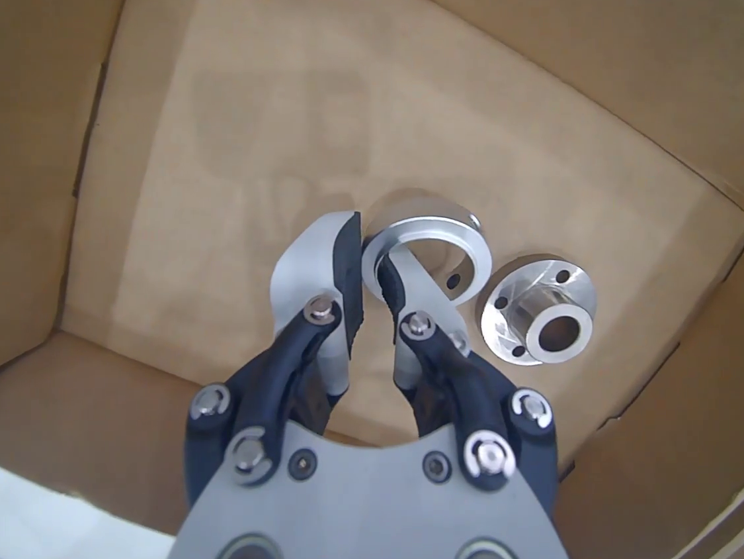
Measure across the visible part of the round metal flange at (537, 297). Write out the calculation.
Real size ≈ 4.7 cm
Edges: (537, 257), (537, 364)
Size in the image = 364 - 257 = 107 px
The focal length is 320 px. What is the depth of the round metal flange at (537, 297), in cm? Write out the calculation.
Depth = focal length * real size / size in the image = 320 * 4.7 / 107 = 14.1 cm
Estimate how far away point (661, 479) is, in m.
0.140
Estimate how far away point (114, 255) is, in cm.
13.6
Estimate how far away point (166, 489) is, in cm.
11.8
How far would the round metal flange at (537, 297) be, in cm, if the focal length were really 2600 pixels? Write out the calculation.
Depth = focal length * real size / size in the image = 2600 * 4.7 / 107 = 114.2 cm
